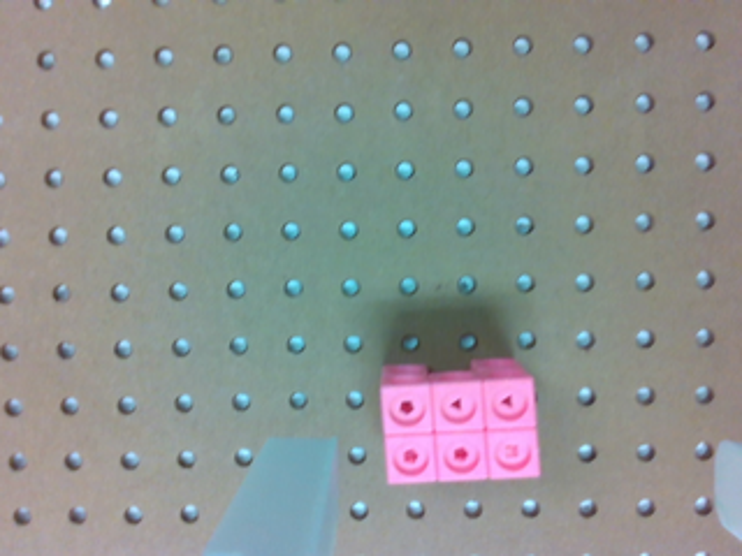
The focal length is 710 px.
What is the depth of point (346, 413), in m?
0.315
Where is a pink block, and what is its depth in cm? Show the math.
Position in the image: (411, 452)
Edge pixels: (386, 460), (434, 458)
Span in pixels = sqrt((434 - 386)**2 + (460 - 458)**2) = 48 px
Real span ~ 1.9 cm
Distance = focal length * real span / span in pixels = 710 * 1.9 / 48 = 28.1 cm
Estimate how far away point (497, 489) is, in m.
0.317
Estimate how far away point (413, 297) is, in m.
0.311
